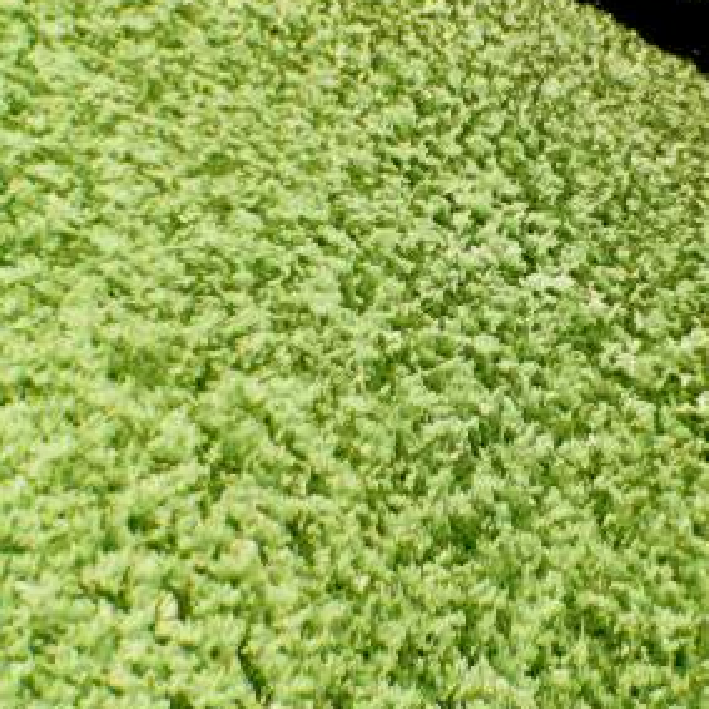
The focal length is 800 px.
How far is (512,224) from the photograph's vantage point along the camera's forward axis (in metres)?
4.71

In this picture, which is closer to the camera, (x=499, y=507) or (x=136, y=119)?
(x=499, y=507)

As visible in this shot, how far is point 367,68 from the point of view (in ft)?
18.6

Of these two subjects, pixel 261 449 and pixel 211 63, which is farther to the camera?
pixel 211 63

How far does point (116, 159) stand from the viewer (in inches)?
155

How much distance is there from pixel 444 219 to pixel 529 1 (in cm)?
569

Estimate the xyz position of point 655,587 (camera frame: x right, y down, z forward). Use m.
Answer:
(1.16, 0.88, 3.03)

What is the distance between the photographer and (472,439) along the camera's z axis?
10.8 ft

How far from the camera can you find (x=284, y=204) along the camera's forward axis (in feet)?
13.4

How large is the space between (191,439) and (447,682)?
1.13m

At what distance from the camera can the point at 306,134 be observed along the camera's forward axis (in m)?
4.70

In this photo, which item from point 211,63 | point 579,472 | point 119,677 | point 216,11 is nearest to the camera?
point 119,677

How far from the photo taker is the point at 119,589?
2.42 m

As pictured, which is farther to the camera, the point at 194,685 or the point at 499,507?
the point at 499,507

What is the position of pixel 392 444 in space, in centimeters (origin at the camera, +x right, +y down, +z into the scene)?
(17, 33, 316)

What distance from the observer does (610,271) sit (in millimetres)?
4685

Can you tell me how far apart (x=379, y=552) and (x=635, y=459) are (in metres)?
1.33

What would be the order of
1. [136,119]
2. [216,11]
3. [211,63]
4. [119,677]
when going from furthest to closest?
[216,11] > [211,63] > [136,119] > [119,677]

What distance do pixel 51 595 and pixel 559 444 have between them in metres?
1.98

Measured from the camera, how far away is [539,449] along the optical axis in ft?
11.1

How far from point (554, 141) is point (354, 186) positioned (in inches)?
88.8

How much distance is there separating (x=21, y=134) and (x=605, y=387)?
9.45ft

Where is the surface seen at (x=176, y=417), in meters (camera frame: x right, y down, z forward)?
(-0.57, 0.19, 2.96)
